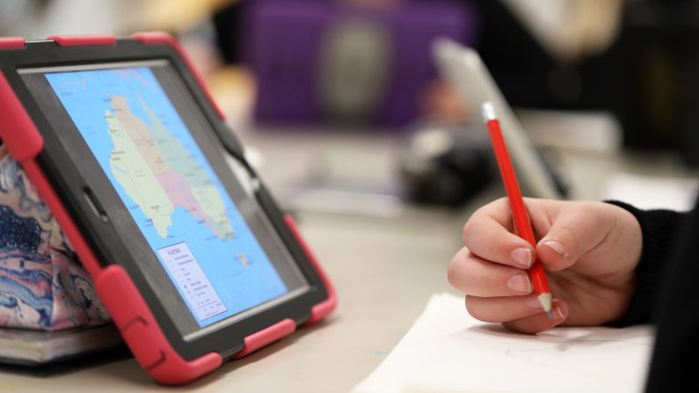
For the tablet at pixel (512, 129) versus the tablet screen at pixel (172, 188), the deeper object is the tablet.
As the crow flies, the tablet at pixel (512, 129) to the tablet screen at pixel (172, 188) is 0.329 metres.
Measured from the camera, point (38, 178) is 0.765 metres away.
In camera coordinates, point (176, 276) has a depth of 0.800 metres.
